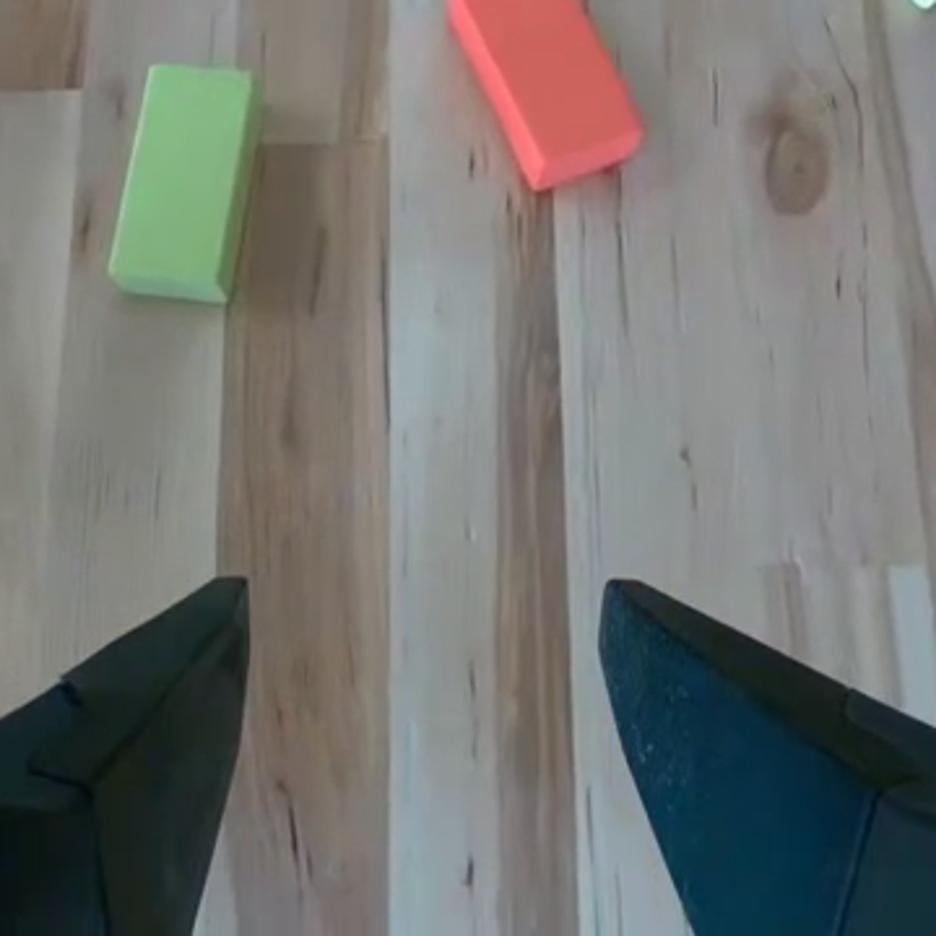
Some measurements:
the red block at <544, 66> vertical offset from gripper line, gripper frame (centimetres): 8.1 up
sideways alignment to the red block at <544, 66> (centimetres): 3.7 to the right
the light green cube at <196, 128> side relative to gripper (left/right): left
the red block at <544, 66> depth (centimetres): 21.7
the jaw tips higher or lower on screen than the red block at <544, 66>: lower
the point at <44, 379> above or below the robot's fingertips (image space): above
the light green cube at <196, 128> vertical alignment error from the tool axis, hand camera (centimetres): 6.6 up
